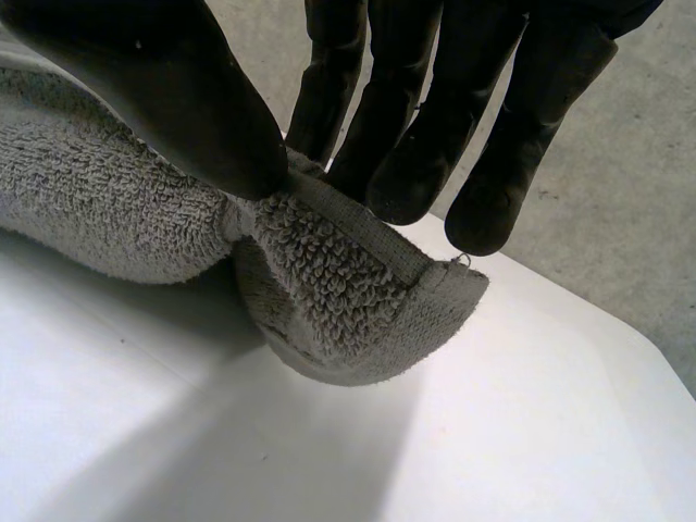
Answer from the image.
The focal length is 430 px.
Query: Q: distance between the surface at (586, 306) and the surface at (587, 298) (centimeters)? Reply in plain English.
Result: The estimated distance from the surface at (587, 298) to the surface at (586, 306) is 3.1 cm.
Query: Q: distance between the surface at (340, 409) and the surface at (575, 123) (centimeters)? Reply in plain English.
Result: The estimated distance from the surface at (575, 123) to the surface at (340, 409) is 54.9 cm.
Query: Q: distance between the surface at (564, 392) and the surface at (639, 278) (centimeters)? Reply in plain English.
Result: The estimated distance from the surface at (639, 278) to the surface at (564, 392) is 36.6 cm.
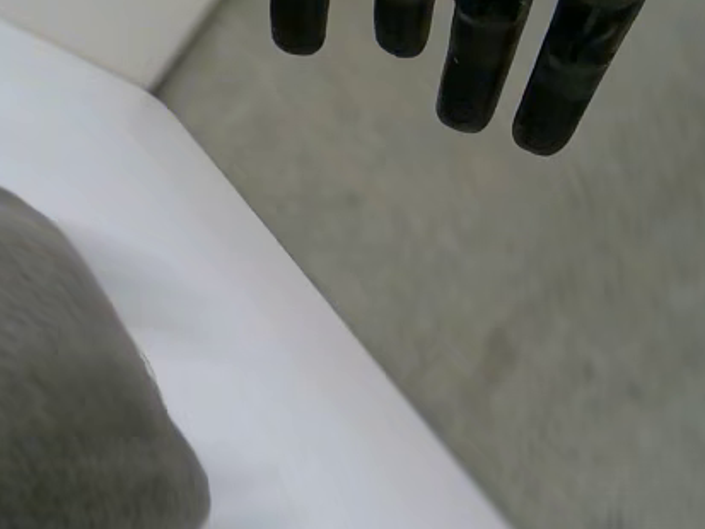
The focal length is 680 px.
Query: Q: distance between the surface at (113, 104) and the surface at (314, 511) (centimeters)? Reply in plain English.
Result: The estimated distance from the surface at (314, 511) to the surface at (113, 104) is 55.3 cm.
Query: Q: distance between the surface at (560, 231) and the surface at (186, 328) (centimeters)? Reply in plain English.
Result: The estimated distance from the surface at (186, 328) to the surface at (560, 231) is 37.2 cm.
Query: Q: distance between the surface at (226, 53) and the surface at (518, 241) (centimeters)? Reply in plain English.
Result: The estimated distance from the surface at (518, 241) to the surface at (226, 53) is 47.4 cm.
